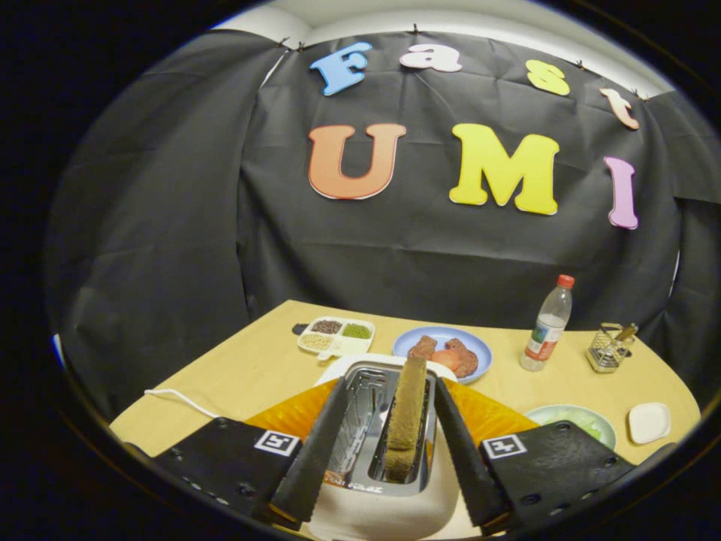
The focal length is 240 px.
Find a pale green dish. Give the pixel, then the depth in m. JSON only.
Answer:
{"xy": [554, 412], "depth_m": 0.211}

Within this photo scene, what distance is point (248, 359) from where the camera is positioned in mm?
434

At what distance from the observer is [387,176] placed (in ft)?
2.257

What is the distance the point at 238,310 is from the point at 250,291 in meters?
0.092

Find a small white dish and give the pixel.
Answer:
(650,421)

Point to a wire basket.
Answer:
(610, 346)

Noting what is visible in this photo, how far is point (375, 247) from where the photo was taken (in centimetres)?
73.5

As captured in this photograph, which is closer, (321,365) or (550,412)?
(550,412)

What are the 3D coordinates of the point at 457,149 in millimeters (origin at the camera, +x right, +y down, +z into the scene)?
(277, -436, 614)

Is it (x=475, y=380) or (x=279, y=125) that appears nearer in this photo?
(x=475, y=380)

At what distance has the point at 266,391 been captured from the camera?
13.58 inches

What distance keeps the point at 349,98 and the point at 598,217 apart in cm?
99.8

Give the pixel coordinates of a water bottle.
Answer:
(549, 324)

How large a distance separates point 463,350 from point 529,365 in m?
0.153

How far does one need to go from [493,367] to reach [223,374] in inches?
21.62

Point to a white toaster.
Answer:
(374, 519)

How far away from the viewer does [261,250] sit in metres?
0.790

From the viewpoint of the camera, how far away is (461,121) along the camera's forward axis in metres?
0.581

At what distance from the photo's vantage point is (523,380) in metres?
0.349

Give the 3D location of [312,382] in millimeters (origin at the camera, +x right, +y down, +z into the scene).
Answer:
(-94, 226, 383)

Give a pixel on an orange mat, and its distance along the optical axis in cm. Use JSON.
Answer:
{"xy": [288, 415], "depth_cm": 8.9}

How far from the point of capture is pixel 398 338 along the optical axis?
0.495m

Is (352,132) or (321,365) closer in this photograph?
(321,365)
